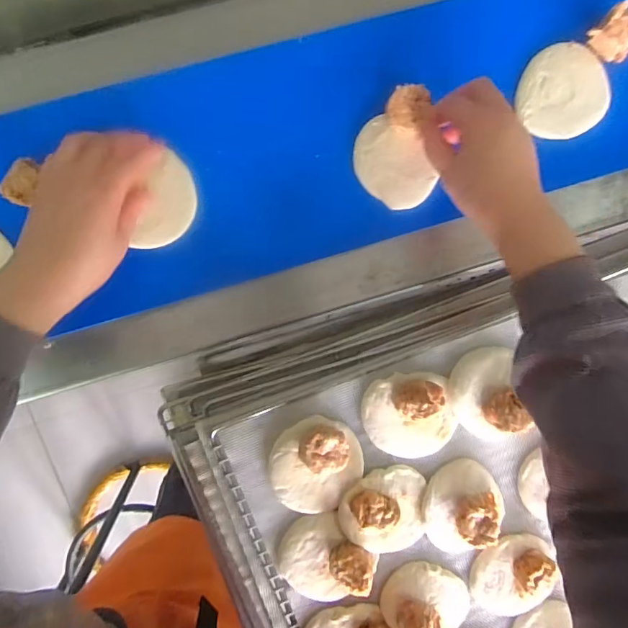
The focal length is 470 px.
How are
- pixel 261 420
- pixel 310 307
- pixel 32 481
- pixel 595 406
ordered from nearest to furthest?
1. pixel 595 406
2. pixel 261 420
3. pixel 310 307
4. pixel 32 481

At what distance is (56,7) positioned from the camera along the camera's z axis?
0.772 meters

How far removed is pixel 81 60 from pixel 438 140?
32.3 centimetres

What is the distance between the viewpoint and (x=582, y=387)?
30.2 cm

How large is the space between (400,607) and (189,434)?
0.849 ft

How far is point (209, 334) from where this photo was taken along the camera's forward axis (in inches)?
19.11

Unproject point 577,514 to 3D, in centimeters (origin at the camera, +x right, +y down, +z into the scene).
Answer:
(16.7, 12.7, 29.9)

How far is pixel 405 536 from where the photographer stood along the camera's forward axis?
0.439 meters

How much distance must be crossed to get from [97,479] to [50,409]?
225mm

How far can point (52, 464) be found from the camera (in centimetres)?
122.4

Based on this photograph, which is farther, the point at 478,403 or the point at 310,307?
the point at 310,307

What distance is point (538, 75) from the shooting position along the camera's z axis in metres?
0.454

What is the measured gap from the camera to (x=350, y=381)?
429 millimetres

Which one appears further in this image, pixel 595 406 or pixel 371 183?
pixel 371 183

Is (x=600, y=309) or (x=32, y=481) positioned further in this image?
(x=32, y=481)

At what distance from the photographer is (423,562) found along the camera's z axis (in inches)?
17.78

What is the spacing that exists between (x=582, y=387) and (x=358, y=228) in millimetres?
243

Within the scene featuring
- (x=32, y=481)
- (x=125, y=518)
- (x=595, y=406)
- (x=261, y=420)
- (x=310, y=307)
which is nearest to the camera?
(x=595, y=406)

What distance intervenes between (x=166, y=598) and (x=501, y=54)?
70.9cm

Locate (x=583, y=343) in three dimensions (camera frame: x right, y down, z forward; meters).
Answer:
(0.177, 0.019, 0.309)

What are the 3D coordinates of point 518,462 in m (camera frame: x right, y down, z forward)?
(0.195, 0.142, 0.449)

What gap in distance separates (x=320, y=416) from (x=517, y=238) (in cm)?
21.8

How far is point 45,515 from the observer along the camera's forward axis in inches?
47.41
